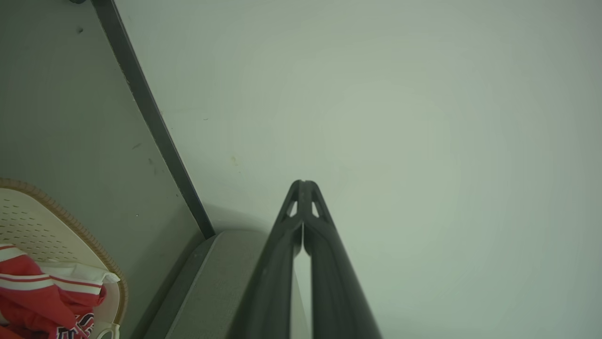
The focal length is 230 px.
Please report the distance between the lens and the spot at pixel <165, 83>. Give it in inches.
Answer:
about 21 in
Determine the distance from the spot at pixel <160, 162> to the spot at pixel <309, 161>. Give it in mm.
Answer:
about 420 mm
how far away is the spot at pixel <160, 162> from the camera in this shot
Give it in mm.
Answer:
about 641 mm
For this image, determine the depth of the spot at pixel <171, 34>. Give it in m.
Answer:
about 0.47 m
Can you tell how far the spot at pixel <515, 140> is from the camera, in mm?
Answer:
about 505 mm
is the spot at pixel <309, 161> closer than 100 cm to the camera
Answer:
yes
